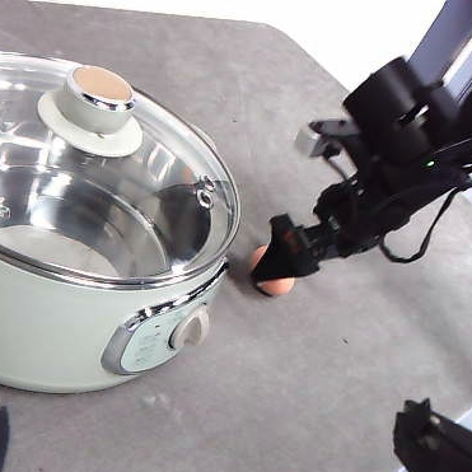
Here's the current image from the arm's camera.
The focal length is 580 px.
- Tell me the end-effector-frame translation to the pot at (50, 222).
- 14.0 cm left, 4.0 cm down and 40.0 cm forward
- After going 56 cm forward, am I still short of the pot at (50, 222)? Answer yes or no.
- No
